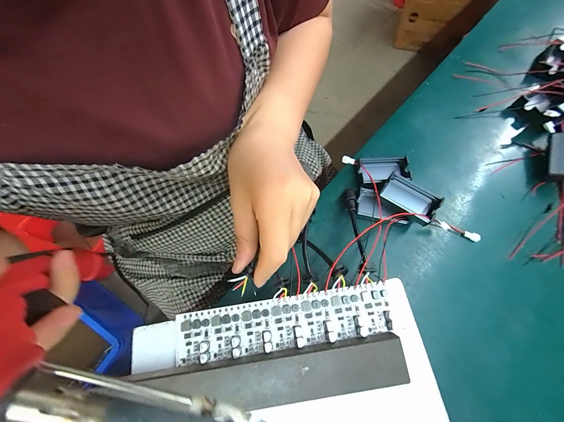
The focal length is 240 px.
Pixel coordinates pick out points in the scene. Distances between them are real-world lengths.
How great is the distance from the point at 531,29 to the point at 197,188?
48.8 centimetres

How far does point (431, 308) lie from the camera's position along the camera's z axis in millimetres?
224

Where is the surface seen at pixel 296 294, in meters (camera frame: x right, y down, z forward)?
(0.012, 0.068, 0.196)

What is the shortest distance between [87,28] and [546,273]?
397 millimetres

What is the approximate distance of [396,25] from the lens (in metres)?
1.32

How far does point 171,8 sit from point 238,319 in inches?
8.31

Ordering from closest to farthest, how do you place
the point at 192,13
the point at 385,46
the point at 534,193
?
the point at 192,13
the point at 534,193
the point at 385,46

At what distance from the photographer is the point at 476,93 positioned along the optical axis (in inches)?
11.87

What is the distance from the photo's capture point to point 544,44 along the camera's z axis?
0.31 m

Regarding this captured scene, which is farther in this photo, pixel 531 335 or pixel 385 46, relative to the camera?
pixel 385 46

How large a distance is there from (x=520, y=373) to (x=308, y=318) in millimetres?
191

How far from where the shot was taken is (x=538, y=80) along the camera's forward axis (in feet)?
0.98

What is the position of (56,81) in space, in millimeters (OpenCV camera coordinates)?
(-127, -73, 135)

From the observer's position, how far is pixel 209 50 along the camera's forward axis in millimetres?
158

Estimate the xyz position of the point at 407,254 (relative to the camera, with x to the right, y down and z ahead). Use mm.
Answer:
(125, 43, 241)

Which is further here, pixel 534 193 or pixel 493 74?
pixel 493 74

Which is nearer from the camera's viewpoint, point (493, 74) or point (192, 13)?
point (192, 13)

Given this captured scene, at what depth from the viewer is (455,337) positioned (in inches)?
8.51

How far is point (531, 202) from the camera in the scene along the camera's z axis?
0.25 metres

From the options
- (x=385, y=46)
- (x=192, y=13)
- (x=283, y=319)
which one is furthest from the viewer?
(x=385, y=46)

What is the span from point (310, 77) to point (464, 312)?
276mm

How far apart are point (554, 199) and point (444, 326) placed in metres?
0.18

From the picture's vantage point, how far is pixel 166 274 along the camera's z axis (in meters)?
0.35
